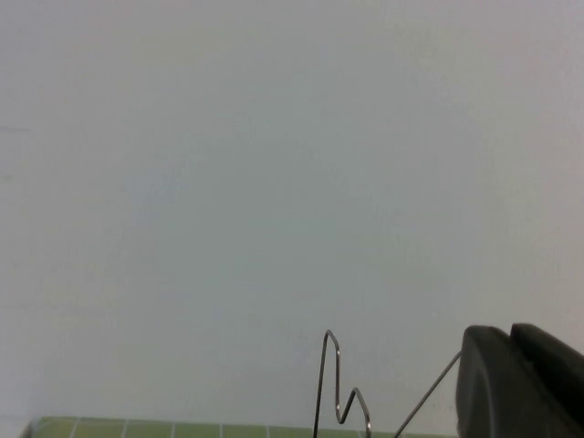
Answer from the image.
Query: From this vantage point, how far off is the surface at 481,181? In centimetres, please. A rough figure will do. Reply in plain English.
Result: Roughly 55 centimetres from the viewpoint.
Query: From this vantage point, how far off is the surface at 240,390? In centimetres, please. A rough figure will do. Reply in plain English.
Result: Roughly 62 centimetres from the viewpoint.
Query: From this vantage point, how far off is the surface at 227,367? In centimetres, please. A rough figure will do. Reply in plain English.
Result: Roughly 61 centimetres from the viewpoint.
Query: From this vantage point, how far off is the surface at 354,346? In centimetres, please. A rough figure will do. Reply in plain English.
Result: Roughly 61 centimetres from the viewpoint.
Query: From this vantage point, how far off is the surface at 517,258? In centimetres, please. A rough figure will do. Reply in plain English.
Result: Roughly 58 centimetres from the viewpoint.
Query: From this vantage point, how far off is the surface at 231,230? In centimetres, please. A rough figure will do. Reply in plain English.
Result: Roughly 55 centimetres from the viewpoint.
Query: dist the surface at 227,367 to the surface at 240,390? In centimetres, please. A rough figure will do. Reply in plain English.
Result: ~3 centimetres
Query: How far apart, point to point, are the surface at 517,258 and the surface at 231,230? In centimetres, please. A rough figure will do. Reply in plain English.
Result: Looks like 30 centimetres.
